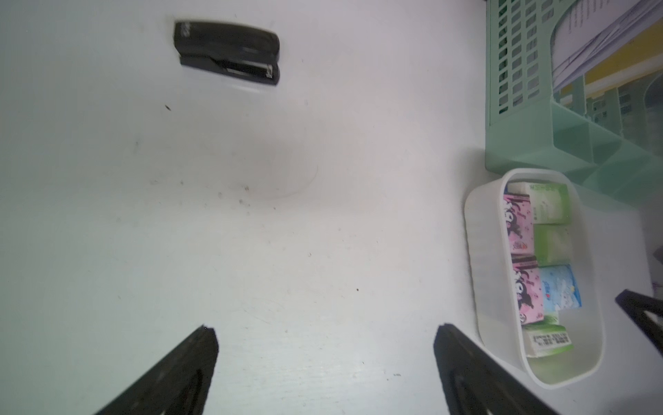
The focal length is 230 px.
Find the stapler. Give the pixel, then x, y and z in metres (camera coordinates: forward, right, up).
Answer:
(228, 52), at (0.237, -0.101, 0.145)

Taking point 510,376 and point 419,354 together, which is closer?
point 510,376

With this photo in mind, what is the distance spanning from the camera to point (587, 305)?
316mm

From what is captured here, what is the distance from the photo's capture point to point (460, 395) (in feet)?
0.265

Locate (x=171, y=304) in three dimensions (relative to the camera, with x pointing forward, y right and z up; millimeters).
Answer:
(219, -147, -88)

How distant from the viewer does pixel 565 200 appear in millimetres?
320

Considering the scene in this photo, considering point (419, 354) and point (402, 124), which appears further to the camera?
point (402, 124)

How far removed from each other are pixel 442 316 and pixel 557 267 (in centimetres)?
16.5

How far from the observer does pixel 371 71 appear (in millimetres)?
333

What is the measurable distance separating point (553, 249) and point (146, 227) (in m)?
0.478

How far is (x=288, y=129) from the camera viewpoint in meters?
0.281

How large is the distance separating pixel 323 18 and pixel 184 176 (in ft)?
0.880

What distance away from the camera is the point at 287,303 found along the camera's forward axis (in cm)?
24.9

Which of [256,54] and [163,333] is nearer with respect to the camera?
[163,333]

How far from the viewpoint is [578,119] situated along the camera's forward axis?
32.4cm

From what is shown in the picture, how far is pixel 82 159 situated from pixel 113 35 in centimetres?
12.5

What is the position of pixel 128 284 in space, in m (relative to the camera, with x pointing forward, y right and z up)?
(0.211, -0.181, -0.068)

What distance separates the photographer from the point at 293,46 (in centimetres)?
29.9
